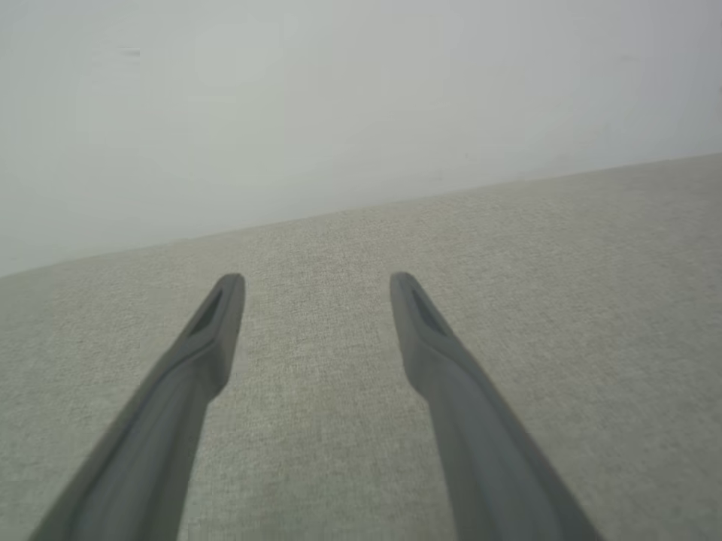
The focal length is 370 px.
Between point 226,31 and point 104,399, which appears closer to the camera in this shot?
point 104,399

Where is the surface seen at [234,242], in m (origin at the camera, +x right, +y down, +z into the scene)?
(-0.115, -0.026, 0.327)

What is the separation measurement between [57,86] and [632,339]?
1.957ft

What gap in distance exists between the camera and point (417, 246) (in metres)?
0.279

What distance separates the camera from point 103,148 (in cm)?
44.2

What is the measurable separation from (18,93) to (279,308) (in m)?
0.460

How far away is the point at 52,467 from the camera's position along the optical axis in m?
0.152

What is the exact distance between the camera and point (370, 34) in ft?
1.434

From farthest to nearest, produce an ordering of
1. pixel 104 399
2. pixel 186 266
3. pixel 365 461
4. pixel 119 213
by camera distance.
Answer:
pixel 119 213 > pixel 186 266 > pixel 104 399 > pixel 365 461

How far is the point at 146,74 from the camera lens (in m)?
0.408

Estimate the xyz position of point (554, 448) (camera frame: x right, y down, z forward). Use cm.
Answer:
(7.5, 6.9, 14.7)

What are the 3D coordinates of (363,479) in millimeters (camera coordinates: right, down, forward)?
(1, 81, 143)

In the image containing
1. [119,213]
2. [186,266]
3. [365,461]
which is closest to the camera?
[365,461]

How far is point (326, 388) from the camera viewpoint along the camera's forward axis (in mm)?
178

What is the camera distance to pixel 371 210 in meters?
0.359

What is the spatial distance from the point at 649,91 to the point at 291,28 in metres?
0.532

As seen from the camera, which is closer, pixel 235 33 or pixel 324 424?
pixel 324 424

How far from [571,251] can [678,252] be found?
6.4cm

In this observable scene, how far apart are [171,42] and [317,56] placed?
17.1 centimetres

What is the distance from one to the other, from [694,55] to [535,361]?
0.650 metres

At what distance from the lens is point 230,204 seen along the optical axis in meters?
0.517

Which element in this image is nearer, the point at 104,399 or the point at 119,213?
the point at 104,399

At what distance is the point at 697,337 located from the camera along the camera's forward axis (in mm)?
184
